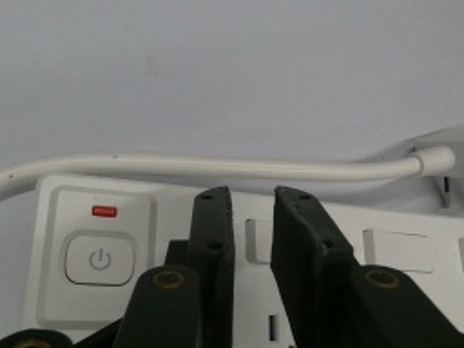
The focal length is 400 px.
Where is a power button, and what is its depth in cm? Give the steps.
Location: (100, 254)
Endpoints: (66, 261), (133, 261)
Apparent size = 133 - 66 = 67 px
Real size ≈ 1.8 cm
Distance from the camera = focal length × real size / apparent size = 400 × 1.8 / 67 = 10.7 cm
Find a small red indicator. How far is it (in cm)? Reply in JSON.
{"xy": [100, 211], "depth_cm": 11.1}
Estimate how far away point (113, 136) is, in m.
0.144
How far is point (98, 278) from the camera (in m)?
0.106
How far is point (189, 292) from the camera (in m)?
0.068
